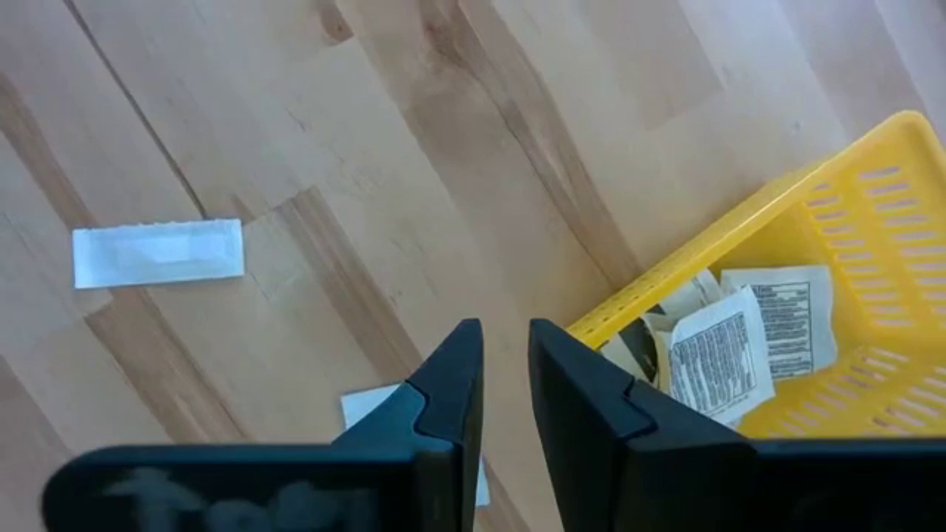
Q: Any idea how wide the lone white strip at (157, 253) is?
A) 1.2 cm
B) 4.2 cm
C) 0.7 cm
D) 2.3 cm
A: D) 2.3 cm
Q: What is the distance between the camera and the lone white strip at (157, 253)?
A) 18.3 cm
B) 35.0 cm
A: A) 18.3 cm
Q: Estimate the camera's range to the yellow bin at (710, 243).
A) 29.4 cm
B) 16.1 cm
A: B) 16.1 cm
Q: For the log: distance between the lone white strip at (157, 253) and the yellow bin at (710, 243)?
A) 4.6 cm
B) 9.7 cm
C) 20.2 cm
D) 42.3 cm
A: C) 20.2 cm
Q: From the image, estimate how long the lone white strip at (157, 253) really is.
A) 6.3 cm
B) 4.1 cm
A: A) 6.3 cm
